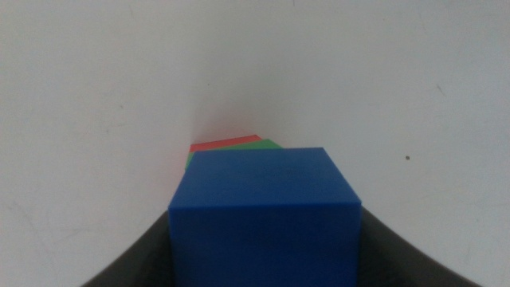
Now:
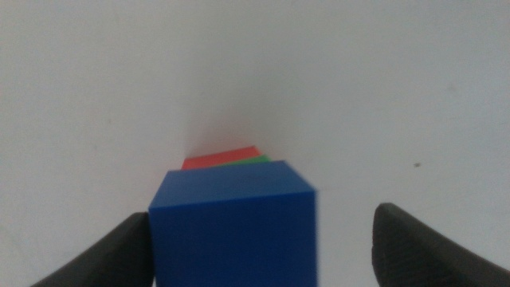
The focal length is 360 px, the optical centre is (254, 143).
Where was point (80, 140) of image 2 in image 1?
[94, 122]
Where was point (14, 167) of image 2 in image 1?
[31, 145]
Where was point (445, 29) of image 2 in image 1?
[436, 32]
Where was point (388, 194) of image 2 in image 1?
[381, 183]
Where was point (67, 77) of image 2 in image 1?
[84, 63]
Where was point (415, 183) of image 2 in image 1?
[405, 175]
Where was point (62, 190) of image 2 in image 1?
[75, 168]
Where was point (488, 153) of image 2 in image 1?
[474, 149]
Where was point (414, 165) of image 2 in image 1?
[405, 158]
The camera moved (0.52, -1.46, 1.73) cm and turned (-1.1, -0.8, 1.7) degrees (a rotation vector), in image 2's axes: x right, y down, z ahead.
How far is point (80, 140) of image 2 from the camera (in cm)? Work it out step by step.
In image 1: (94, 122)
Lens distortion: small
Corrected for the turn = (94, 122) rotated by (1.1, 0.8, -1.7) degrees = (99, 120)
Disparity in y = 120 - 140 = -20 px
Pixels from centre = 120 - 143 = -23 px
Depth = (focal length * move down - pixels from centre * move ahead) / disparity = (360 * (-1.46) - (-23) * 1.73) / (-20) = (-525.6 - (-39.79)) / (-20) = -485.81 / (-20) = 24.3 cm
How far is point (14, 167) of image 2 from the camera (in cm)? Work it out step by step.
In image 1: (31, 145)
Lens distortion: small
Corrected for the turn = (31, 145) rotated by (1.1, 0.8, -1.7) degrees = (38, 145)
Disparity in x = 38 - 14 = 24 px
Pixels from centre = 38 - 254 = -216 px
Depth = (focal length * move right - pixels from centre * move ahead) / disparity = (360 * 0.52 - (-216) * 1.73) / 24 = (187.2 - (-373.68)) / 24 = 560.88 / 24 = 23.4 cm
